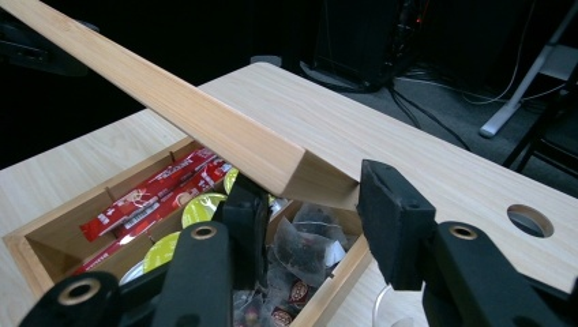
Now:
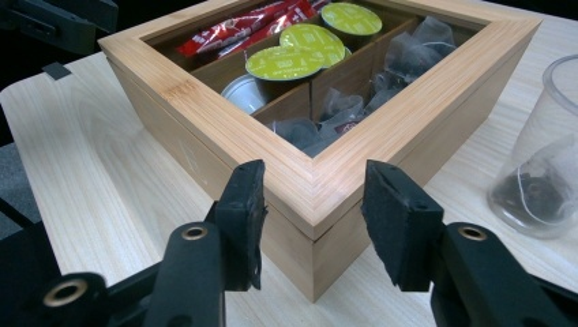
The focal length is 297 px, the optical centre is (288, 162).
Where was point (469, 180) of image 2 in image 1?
out of view
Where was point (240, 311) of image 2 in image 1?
out of view
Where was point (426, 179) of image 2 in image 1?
out of view
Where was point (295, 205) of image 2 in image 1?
out of view
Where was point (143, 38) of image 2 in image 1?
[44, 226]
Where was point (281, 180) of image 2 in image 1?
out of view
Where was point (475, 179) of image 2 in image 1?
out of view
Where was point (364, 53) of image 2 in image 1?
hidden
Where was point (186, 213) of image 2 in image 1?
out of view
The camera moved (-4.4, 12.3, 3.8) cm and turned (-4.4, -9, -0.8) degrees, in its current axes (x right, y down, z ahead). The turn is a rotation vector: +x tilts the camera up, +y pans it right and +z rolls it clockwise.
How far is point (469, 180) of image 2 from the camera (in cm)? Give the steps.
Same point in image 1: out of view, so can't triangulate
Depth ~ 22.1 cm
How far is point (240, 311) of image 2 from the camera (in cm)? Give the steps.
Same point in image 1: out of view, so can't triangulate
Depth ~ 16.9 cm
